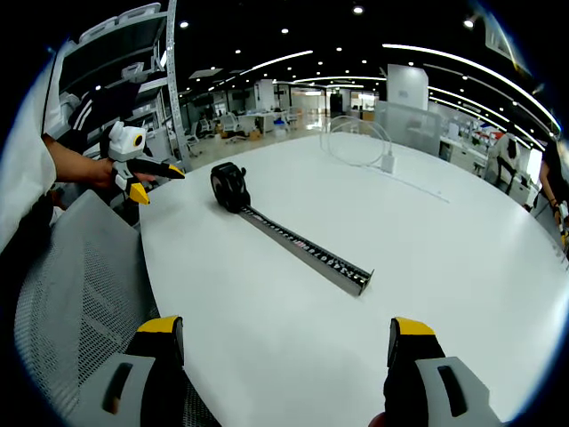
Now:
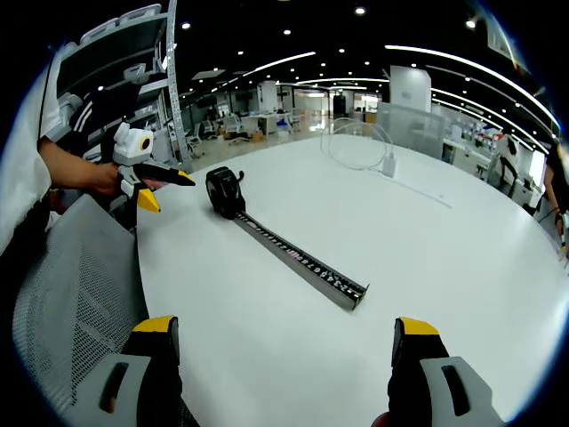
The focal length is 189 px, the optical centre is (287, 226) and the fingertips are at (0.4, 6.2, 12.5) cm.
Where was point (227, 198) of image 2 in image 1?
[232, 193]
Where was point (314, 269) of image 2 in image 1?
[321, 258]
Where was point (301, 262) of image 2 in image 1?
[308, 252]
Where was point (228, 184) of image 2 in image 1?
[233, 179]
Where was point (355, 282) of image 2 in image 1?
[360, 269]
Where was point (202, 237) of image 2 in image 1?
[206, 230]
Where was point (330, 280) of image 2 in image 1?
[336, 267]
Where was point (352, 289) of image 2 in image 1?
[358, 275]
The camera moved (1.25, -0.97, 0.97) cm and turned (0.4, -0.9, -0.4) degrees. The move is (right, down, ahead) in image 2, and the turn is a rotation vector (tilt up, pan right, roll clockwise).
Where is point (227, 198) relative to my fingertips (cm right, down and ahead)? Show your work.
Same point in image 1: (232, 193)
Lens distortion: small
Without the rotation = (232, 193) rotated by (-0.4, 0.9, 0.4) degrees = (235, 194)
Parallax in x = 235 − 227 = 8 px, too small to triangulate
Depth ≈ 31.1 cm
Right of the camera ≈ -10.4 cm
Down from the camera ≈ -4.7 cm
From the fingertips = (right, down, depth) − fingertips = (-10.4, -4.7, 31.1) − (0.4, 6.2, 12.5) = (-10.8, -10.9, 18.6) cm
If I closed now, would that point be between the fingertips? no
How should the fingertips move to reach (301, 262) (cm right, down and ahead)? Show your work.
Same point in image 1: (308, 252)
Lens distortion: small
Without the rotation = (308, 252) rotated by (-0.4, 0.9, 0.4) degrees = (311, 254)
Parallax in x = 311 − 301 = 10 px
Pixels from centre = 311 − 287 = 24 px
Depth = (focal length × move right − pixels from centre × move ahead) ÷ parallax = (189 × 1.25 − 24 × 0.97) ÷ 10 = (236.25 − 23.28) ÷ 10 = 212.97 ÷ 10 = 21.3 cm
Right of the camera = (x − centre x) × depth ÷ focal length = (301 − 287) × 21.3 ÷ 189 = 1.6 cm
Down from the camera = (y − centre y) × depth ÷ focal length = (262 − 226) × 21.3 ÷ 189 = 4.1 cm
From the fingertips = (right, down, depth) − fingertips = (1.6, 4.1, 21.3) − (0.4, 6.2, 12.5) = (1.2, -2.1, 8.8) cm
If I closed now, would that point be between the fingertips? no
